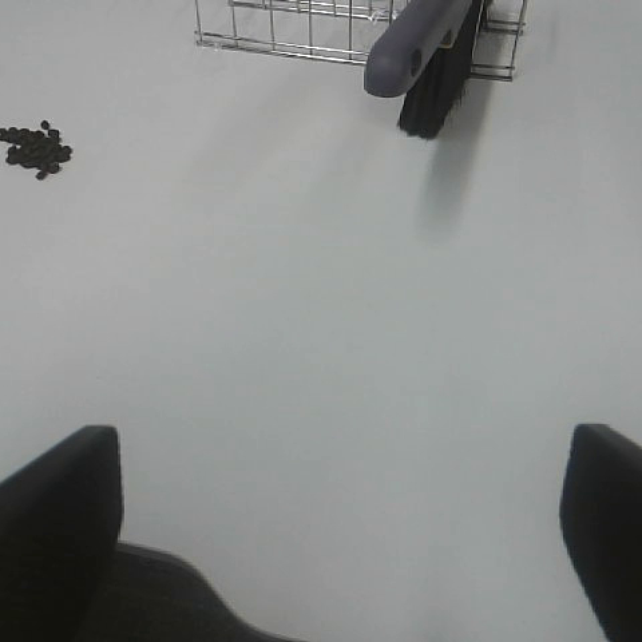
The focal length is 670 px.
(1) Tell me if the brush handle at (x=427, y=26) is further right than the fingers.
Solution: yes
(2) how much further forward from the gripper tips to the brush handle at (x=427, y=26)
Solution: 12.5in
